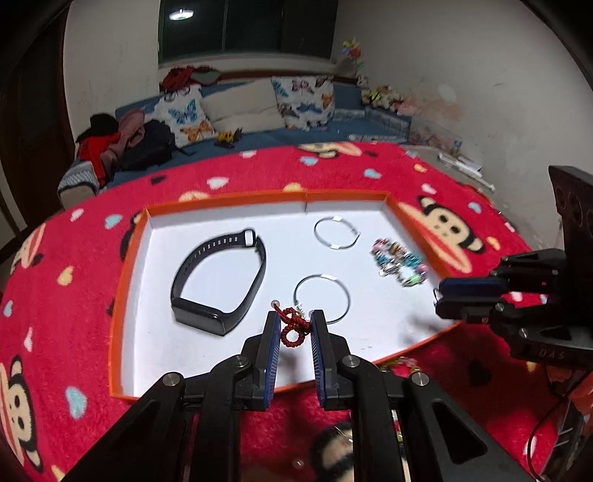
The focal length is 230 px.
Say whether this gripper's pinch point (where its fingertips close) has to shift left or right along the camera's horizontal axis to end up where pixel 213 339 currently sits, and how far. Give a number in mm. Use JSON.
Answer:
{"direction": "left", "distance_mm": 64}

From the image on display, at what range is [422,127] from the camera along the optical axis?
4.938 feet

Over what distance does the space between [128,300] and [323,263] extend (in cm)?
18.3

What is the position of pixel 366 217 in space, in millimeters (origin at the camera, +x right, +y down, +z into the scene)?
(90, -53, 283)

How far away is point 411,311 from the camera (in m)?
0.20

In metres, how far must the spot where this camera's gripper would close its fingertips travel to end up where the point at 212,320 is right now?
0.06

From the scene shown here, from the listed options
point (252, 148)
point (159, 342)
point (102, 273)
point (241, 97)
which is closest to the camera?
point (159, 342)

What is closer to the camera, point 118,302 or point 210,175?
point 118,302

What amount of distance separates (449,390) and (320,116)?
199.6cm

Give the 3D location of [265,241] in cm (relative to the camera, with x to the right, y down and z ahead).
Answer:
(-3.3, -1.6, 23.1)

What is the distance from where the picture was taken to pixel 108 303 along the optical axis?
6.33 inches

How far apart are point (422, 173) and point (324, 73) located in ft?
8.72

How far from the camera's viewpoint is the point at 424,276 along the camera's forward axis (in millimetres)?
219

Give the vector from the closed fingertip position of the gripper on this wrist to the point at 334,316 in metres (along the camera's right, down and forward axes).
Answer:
(0.031, 0.014, 0.053)

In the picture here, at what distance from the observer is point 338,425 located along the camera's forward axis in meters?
0.12

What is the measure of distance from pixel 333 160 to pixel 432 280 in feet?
0.92

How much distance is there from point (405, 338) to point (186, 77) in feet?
6.35

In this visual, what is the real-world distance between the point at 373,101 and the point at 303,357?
7.887ft

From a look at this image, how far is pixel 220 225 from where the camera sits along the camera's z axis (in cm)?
23.9

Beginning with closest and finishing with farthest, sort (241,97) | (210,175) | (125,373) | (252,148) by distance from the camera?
(125,373), (210,175), (252,148), (241,97)

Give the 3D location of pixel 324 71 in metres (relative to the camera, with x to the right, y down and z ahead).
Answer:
(0.332, -2.276, 2.069)

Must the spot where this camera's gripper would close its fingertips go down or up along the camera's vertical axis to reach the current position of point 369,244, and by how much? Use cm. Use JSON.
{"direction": "up", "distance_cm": 4.9}

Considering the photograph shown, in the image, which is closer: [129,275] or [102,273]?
[129,275]

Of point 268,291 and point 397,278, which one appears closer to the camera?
point 268,291

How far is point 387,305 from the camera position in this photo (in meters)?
0.20

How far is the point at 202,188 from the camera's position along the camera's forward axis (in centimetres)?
29.5

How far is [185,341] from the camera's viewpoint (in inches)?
5.98
